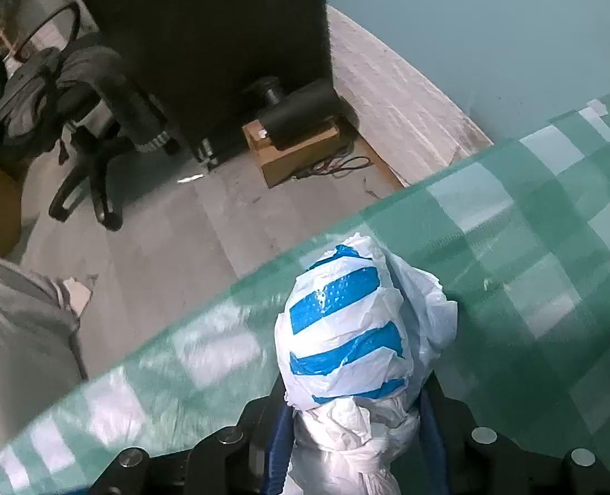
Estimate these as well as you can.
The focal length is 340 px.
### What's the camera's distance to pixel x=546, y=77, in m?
0.302 m

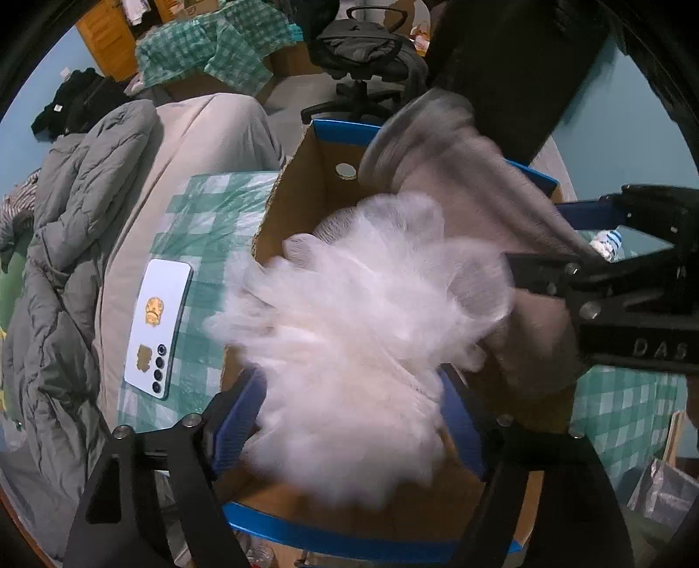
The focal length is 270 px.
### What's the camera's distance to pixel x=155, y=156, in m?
0.640 m

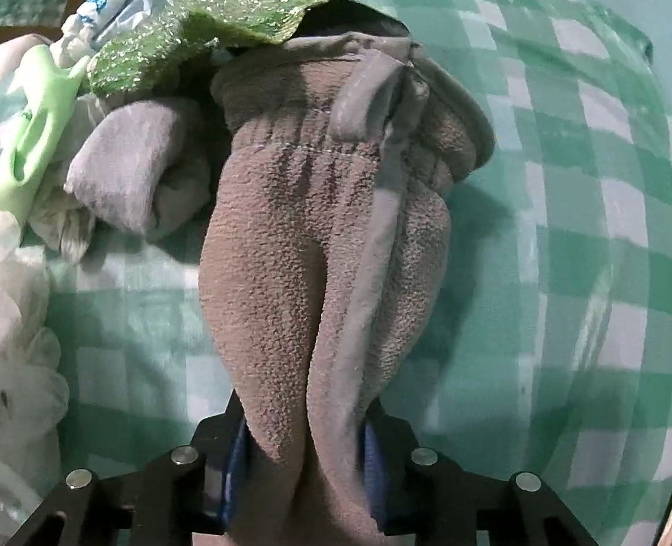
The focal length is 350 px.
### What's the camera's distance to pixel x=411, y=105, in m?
0.085 m

